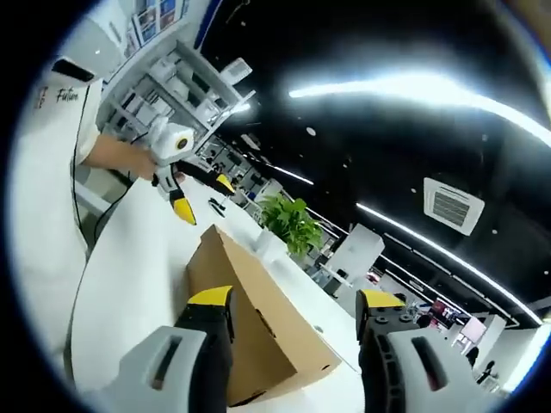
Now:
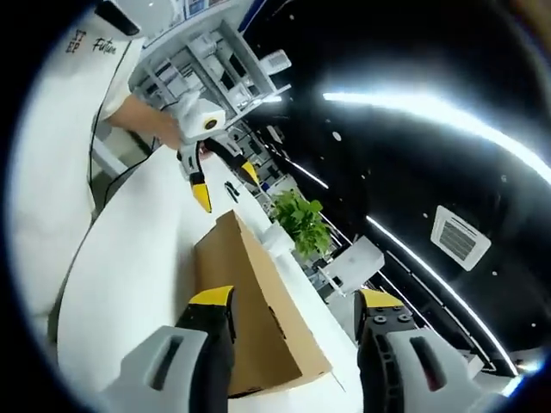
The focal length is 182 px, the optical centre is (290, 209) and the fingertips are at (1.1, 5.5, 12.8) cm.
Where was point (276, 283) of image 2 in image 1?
[270, 289]
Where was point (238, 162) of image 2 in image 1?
[212, 178]
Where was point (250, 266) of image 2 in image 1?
[237, 277]
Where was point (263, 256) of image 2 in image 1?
[253, 265]
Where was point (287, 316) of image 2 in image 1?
[283, 320]
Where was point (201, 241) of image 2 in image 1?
[190, 262]
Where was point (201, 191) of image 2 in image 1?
[182, 206]
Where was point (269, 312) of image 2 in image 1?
[257, 315]
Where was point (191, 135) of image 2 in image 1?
[165, 156]
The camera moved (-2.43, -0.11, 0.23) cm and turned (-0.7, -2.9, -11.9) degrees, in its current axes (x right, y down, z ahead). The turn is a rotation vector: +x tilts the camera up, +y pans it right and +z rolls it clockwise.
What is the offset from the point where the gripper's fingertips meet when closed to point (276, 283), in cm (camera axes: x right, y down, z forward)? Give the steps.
Match in image 1: (270, 289)
Lens distortion: too large to triangulate
Estimated depth: about 29.8 cm
Right of the camera: about -2.4 cm
Down from the camera: about 12.9 cm
Offset = (right, down, depth) - fingertips = (-2.4, 12.9, 29.8) - (1.1, 5.5, 12.8) = (-3.5, 7.4, 17.0) cm
If I closed now, would that point be between the fingertips? no
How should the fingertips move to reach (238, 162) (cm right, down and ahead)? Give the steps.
Match in image 1: (212, 178)
Lens distortion: too large to triangulate
Estimated depth: about 30.9 cm
Right of the camera: about -9.3 cm
Down from the camera: about -8.6 cm
Offset = (right, down, depth) - fingertips = (-9.3, -8.6, 30.9) - (1.1, 5.5, 12.8) = (-10.4, -14.1, 18.1) cm
If I closed now, would that point be between the fingertips? no
